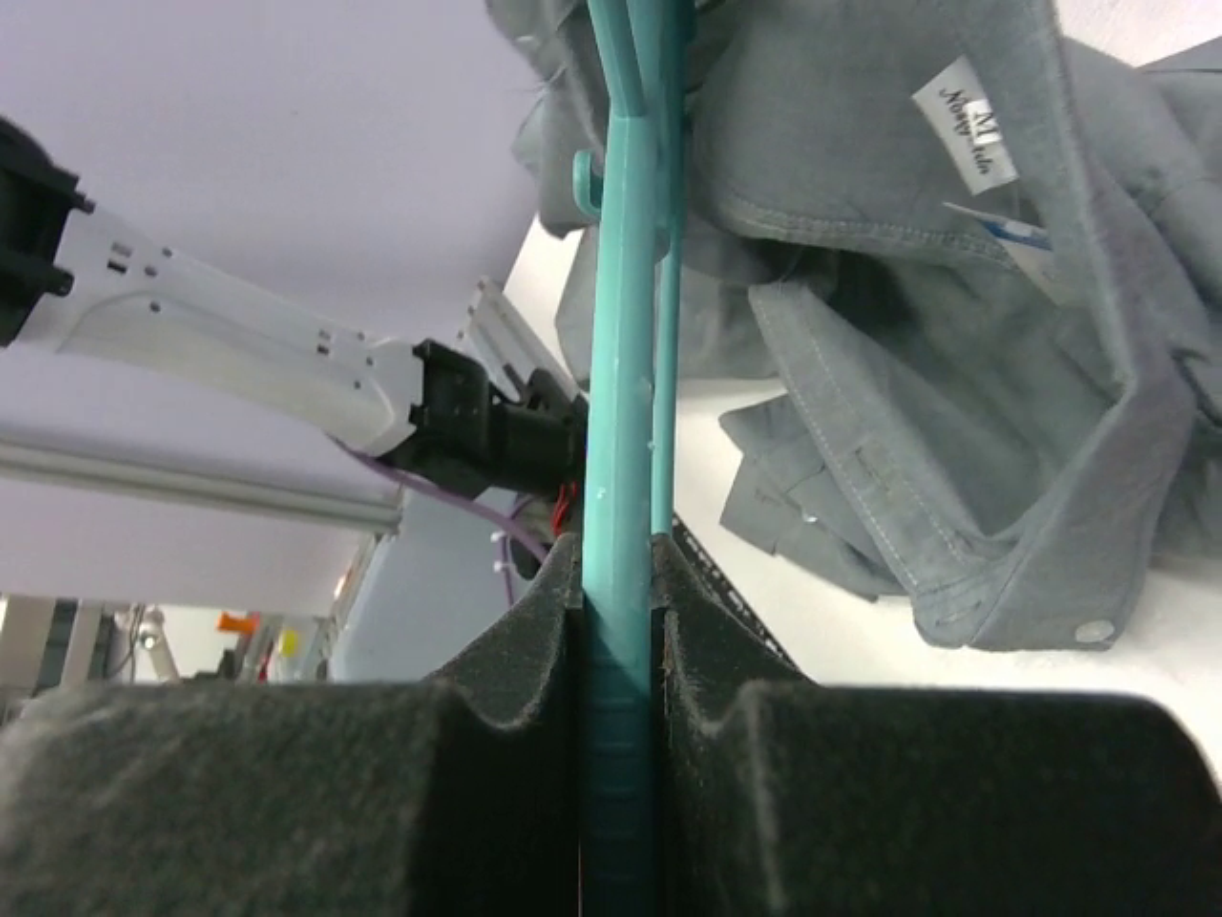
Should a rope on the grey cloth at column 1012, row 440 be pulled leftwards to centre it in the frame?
Yes.
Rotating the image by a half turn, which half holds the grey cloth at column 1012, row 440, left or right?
Left.
